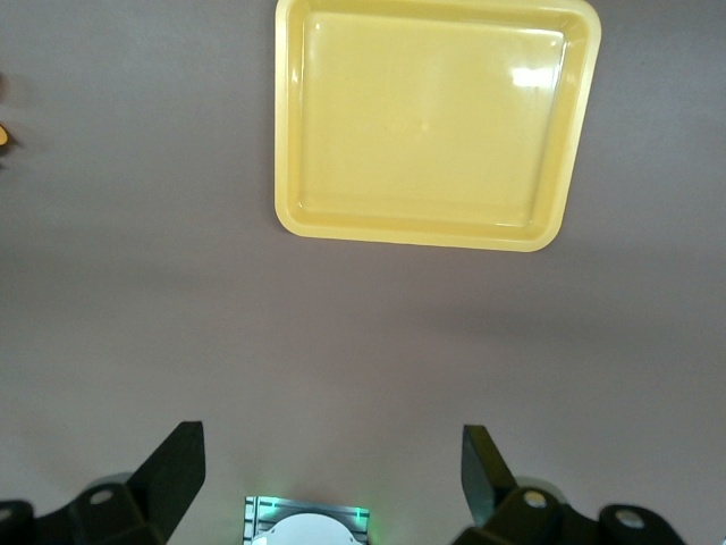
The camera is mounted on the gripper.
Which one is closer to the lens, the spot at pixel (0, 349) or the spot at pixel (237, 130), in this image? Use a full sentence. Comparing how far the spot at pixel (0, 349) and the spot at pixel (237, 130) are from the camera, the nearer is the spot at pixel (237, 130).
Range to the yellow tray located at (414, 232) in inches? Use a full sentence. The depth of the yellow tray located at (414, 232) is 20.3 in.
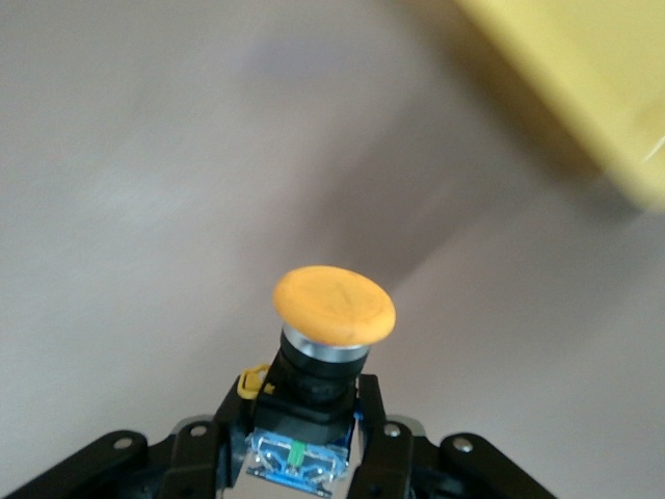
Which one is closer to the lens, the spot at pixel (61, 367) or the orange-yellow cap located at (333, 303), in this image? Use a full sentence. Comparing how far the spot at pixel (61, 367) and the orange-yellow cap located at (333, 303) are from the camera, the nearer is the orange-yellow cap located at (333, 303).
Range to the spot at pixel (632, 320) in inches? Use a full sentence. The depth of the spot at pixel (632, 320) is 11.0 in.
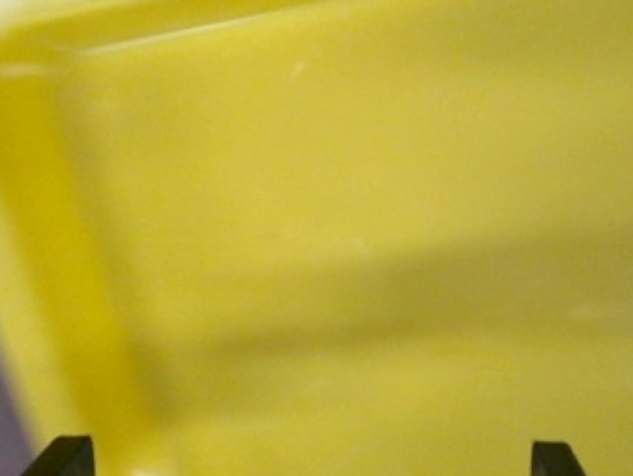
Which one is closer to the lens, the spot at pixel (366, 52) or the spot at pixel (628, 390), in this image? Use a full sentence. Comparing how far the spot at pixel (366, 52) and the spot at pixel (628, 390) are from the camera, the nearer is the spot at pixel (366, 52).
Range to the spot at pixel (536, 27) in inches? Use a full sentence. The depth of the spot at pixel (536, 27) is 7.9 in.
